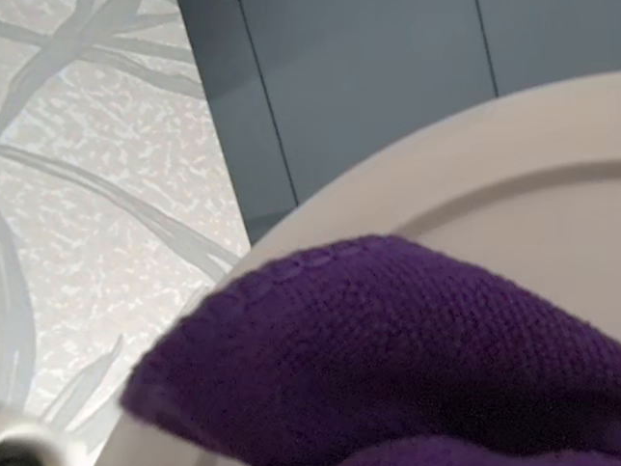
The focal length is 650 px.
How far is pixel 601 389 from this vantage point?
7.6 cm

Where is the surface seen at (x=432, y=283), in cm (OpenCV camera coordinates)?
(1.6, 0.6, 8.3)

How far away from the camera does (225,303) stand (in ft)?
0.28

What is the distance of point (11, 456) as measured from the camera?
0.597 ft

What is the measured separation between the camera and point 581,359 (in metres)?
0.08

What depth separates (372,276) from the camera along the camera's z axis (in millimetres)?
84

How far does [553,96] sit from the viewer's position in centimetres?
13.5

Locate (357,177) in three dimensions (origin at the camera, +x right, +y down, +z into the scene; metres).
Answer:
(0.013, -0.012, 0.161)

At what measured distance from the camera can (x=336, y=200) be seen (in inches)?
6.43

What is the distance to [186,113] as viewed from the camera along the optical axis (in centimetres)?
78.3

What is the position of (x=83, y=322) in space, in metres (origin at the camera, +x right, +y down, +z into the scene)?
(-0.210, 0.085, 0.686)

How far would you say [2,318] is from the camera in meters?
0.65

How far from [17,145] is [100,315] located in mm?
163
